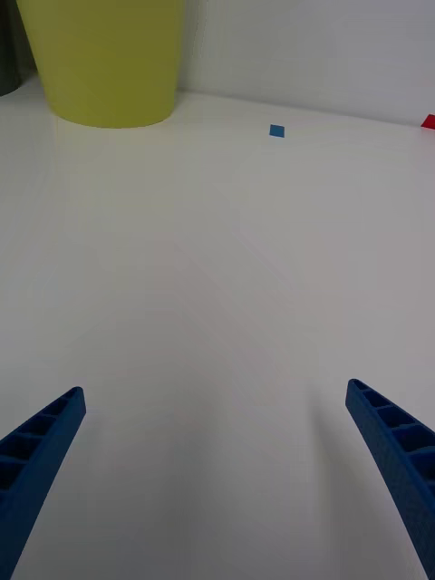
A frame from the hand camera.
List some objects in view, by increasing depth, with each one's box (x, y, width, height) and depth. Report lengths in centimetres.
1. yellow-green bucket: [18, 0, 166, 128]; 36.2 cm
2. blue square: [269, 124, 16, 14]; 46.2 cm

